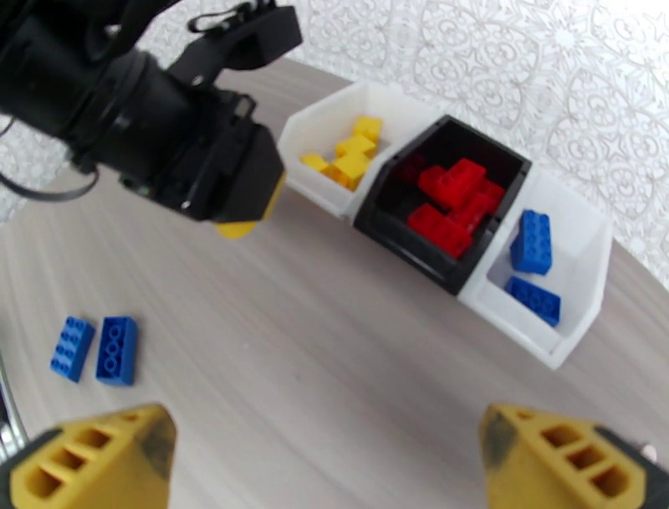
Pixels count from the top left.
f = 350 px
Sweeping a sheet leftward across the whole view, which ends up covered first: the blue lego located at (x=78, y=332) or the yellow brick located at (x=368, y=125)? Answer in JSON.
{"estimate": "the yellow brick"}
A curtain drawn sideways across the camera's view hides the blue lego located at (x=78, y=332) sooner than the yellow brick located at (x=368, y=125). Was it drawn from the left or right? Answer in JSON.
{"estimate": "left"}
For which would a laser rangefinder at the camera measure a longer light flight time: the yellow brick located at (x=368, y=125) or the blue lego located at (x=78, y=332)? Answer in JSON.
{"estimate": "the yellow brick"}
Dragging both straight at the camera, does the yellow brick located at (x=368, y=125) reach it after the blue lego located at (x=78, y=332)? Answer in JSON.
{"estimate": "yes"}
